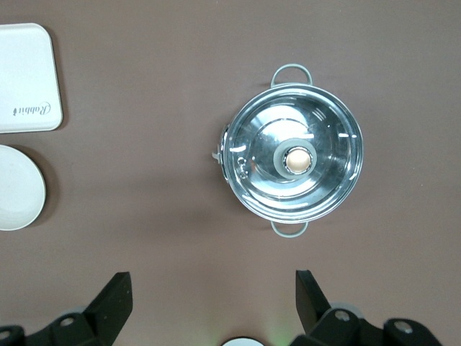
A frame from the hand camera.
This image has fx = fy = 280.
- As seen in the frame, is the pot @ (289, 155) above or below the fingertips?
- In the frame, the pot @ (289, 155) is above the fingertips.
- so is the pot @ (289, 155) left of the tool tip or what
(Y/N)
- N
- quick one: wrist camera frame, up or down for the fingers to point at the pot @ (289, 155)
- Needs to go up.
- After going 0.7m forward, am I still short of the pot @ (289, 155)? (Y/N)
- N
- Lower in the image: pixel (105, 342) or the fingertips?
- In the image, pixel (105, 342) appears lower than the fingertips.
